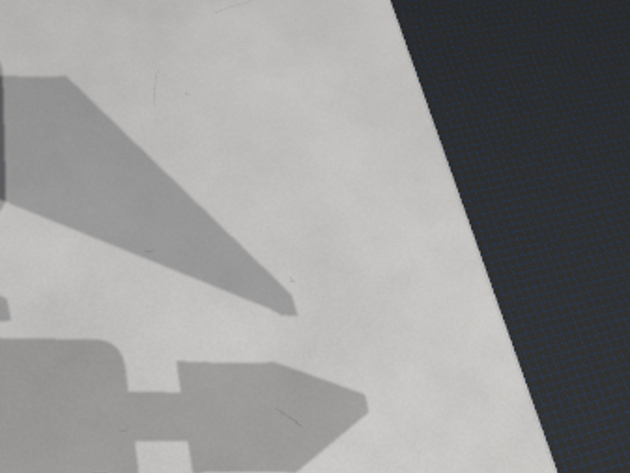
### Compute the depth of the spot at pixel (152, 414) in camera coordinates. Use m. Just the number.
0.175

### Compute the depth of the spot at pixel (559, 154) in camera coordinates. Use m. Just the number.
1.239

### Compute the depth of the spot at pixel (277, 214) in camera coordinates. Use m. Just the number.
0.202

